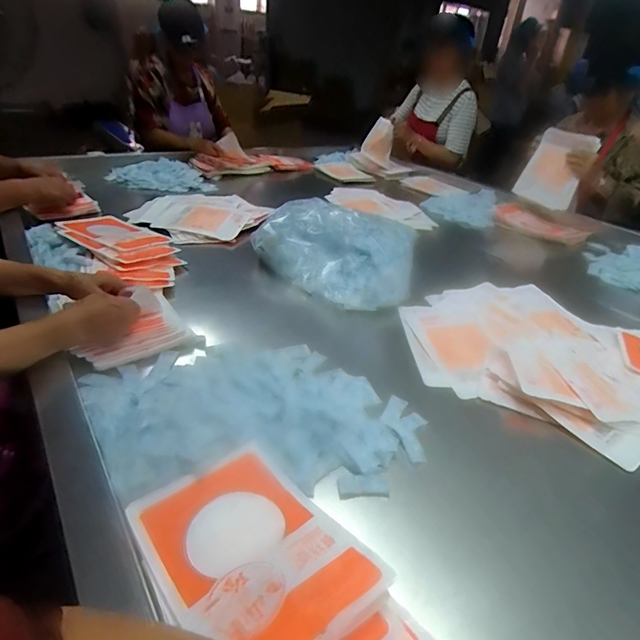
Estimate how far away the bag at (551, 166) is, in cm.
154.9
